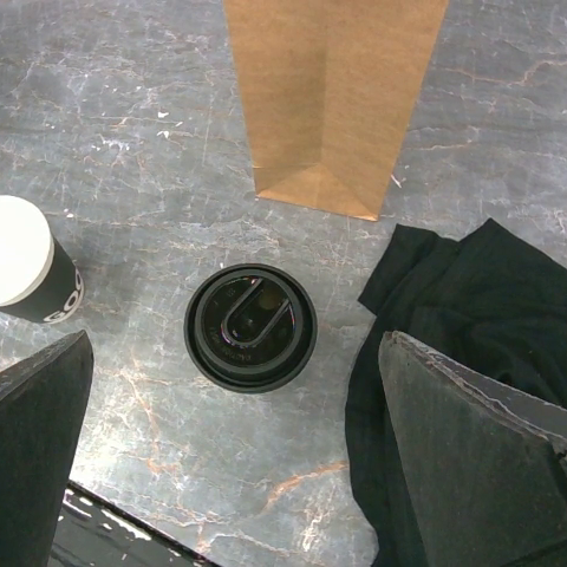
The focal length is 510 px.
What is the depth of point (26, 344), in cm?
46.6
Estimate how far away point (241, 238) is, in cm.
48.5
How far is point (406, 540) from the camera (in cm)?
34.1
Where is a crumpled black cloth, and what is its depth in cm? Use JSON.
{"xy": [556, 343], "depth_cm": 36.2}
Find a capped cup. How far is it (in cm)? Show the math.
Pixel: (251, 326)
Edges: (184, 328), (314, 328)
Size in the image = 314 - 184 = 130 px
True size ≈ 8.6 cm
Distance from the camera = focal length · true size / size in the image = 510 · 8.6 / 130 = 33.7 cm
